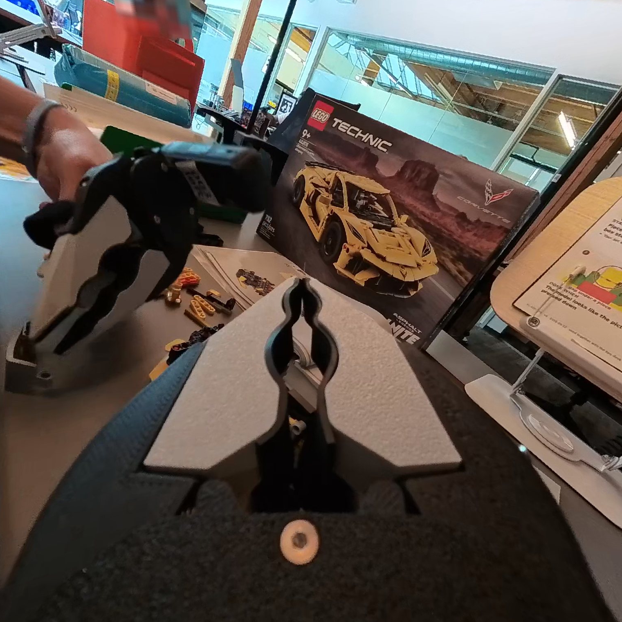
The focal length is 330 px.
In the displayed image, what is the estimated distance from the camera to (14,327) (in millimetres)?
231

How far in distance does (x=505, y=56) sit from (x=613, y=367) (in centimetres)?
450.7

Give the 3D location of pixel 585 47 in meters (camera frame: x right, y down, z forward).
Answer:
(2.478, -2.379, 3.059)

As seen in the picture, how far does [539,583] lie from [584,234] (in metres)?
0.51

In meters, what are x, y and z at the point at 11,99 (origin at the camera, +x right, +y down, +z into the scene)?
(-0.232, -0.163, 0.253)

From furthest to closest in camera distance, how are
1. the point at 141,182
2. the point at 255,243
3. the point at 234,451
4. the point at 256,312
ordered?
the point at 255,243
the point at 141,182
the point at 256,312
the point at 234,451

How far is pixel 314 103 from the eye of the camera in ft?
1.85

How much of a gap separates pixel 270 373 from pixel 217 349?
0.060 feet

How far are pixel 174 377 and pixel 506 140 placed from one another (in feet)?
15.05

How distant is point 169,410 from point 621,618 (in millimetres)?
396

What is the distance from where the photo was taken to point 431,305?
47.1 cm

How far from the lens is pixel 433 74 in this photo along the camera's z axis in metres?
4.47

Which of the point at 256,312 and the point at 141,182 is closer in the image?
the point at 256,312

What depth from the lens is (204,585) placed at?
0.04 meters

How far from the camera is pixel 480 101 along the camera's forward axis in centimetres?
406.0

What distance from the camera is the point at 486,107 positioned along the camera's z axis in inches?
157.82

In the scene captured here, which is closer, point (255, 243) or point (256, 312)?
point (256, 312)

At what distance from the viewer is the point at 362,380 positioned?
0.08m

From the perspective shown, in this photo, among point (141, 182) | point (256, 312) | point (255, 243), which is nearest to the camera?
point (256, 312)

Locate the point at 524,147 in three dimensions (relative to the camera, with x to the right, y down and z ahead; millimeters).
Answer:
(2329, -1782, 3682)

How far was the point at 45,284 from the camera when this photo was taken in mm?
189

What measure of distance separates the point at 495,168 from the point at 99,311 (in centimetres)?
427.1
